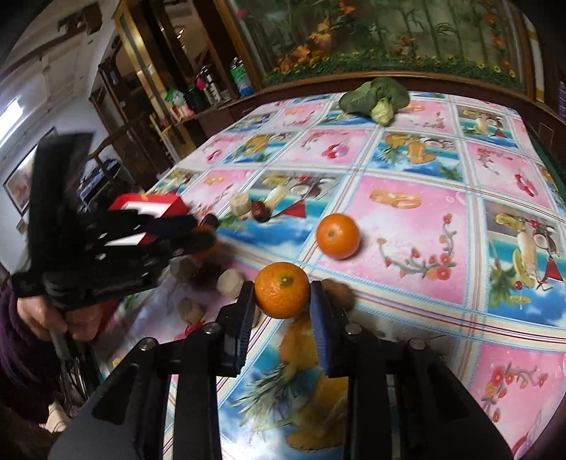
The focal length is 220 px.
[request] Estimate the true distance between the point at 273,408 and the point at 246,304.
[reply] Approximately 8.0 cm.
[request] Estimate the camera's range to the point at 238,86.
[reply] Close to 130.2 cm.
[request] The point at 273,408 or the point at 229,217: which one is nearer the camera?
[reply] The closer one is the point at 273,408.
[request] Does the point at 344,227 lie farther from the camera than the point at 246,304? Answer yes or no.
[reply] yes
